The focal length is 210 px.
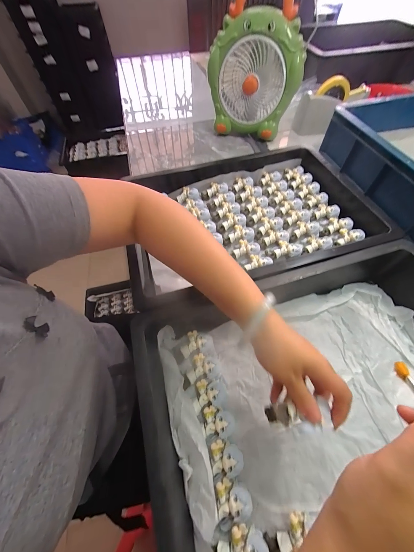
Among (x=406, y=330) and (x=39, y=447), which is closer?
(x=39, y=447)

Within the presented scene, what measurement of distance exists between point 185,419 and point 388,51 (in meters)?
1.319

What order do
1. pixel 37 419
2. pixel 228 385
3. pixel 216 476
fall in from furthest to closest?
pixel 228 385 → pixel 216 476 → pixel 37 419

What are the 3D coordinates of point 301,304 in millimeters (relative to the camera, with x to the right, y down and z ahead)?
(159, 48, 356)

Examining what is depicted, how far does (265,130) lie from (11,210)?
70.7 cm

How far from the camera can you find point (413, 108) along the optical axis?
572mm

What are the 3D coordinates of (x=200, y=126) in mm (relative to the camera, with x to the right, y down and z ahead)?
(-23, -561, 797)

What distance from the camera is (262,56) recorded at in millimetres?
544

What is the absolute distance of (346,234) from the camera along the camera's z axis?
1.327ft

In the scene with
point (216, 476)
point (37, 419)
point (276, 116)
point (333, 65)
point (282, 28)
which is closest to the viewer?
point (37, 419)

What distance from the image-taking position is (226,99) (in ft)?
2.123

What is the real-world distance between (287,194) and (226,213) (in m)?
0.145

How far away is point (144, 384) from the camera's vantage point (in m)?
0.242

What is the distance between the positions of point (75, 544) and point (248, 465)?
0.644m

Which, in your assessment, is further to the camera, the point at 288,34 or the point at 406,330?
the point at 288,34

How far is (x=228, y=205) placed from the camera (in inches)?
17.88

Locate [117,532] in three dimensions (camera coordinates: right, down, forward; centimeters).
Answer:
(-23.6, 67.8, 56.2)

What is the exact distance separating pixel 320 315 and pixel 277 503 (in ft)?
0.828

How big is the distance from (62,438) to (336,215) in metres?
0.543

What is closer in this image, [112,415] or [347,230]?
[112,415]

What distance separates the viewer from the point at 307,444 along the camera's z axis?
26.7cm

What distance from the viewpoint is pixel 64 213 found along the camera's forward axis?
0.205m

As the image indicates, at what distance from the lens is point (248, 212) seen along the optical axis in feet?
1.514
